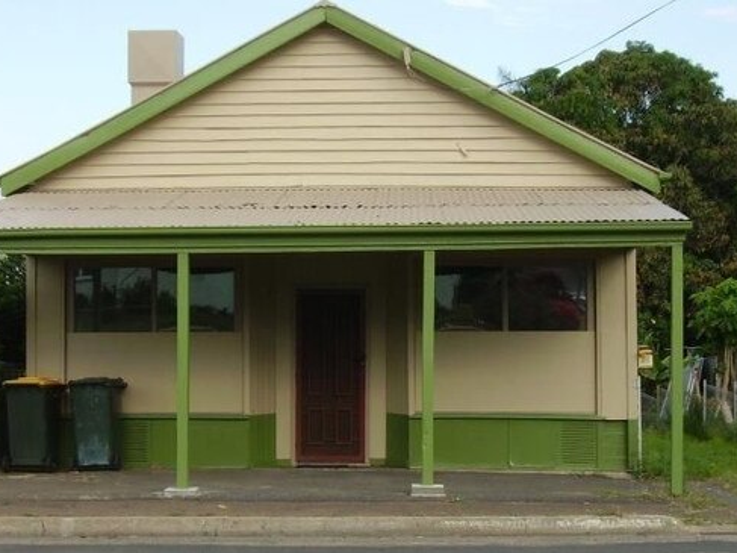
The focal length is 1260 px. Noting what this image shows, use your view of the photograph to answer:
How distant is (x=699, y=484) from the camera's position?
567 inches

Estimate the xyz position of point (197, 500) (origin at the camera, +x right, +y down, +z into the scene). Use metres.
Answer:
(-1.71, 2.23, 12.59)

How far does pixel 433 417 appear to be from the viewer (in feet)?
46.6

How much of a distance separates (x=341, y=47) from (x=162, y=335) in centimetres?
412

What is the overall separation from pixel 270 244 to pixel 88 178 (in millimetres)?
3558

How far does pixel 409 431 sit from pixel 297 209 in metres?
3.16

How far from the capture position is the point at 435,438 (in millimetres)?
15193

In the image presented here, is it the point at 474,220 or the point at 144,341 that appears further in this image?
the point at 144,341

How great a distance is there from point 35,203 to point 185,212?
2.10 metres

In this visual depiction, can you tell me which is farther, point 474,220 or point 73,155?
point 73,155

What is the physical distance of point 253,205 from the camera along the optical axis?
46.3 ft

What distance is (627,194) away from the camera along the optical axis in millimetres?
14695

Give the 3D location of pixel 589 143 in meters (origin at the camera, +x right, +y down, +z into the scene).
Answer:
(2.60, -1.57, 14.95)

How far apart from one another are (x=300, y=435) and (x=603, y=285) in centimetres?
412

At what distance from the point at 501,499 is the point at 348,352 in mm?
3528

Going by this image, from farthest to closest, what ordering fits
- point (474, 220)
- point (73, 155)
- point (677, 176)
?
point (677, 176) → point (73, 155) → point (474, 220)

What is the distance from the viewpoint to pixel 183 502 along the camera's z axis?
12.5 metres

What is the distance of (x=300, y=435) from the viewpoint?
15614 millimetres

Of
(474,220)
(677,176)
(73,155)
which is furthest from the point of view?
(677,176)

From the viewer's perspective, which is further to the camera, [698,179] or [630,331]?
[698,179]

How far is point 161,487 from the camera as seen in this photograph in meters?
13.6

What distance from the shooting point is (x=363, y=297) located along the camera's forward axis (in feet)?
51.2

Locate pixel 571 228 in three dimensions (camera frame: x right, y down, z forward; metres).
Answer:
(2.04, -0.49, 12.73)
